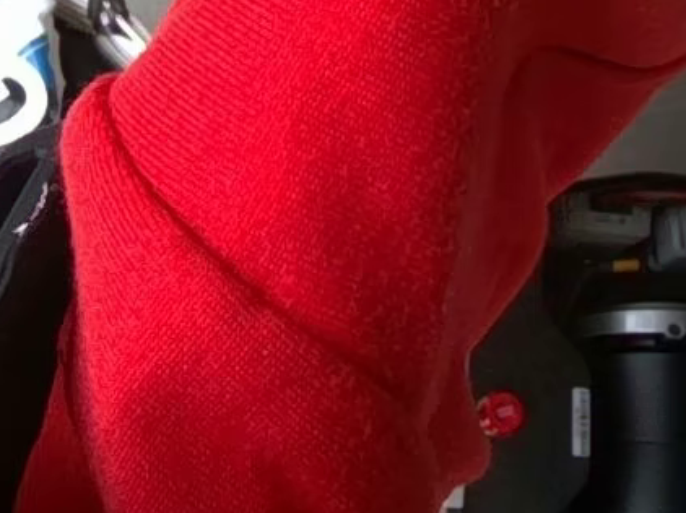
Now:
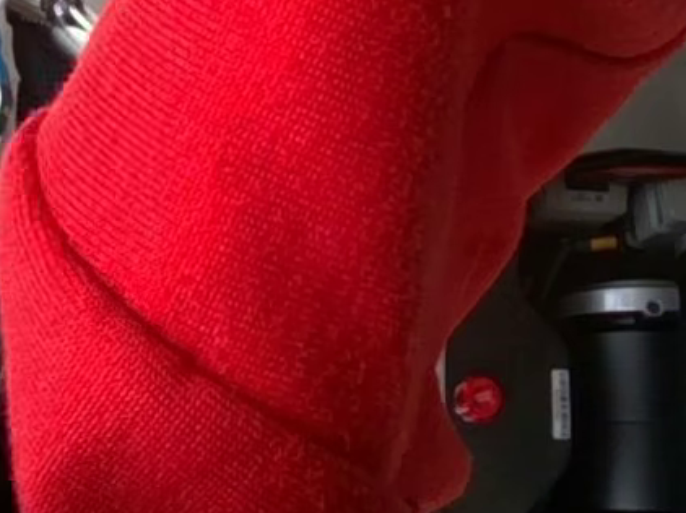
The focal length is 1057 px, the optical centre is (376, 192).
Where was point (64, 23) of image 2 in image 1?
[109, 31]
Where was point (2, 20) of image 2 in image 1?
[50, 26]
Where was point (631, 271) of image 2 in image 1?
[653, 294]
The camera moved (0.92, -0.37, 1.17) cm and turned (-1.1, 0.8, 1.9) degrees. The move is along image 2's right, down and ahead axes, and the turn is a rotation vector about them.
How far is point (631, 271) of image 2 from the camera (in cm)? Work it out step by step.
Same point in image 1: (653, 294)
Lens distortion: small
Without the rotation = (653, 294) rotated by (1.1, -0.8, -1.9) degrees = (640, 264)
Parallax in x = 640 - 631 = 9 px, too small to triangulate
Depth ≈ 72.2 cm
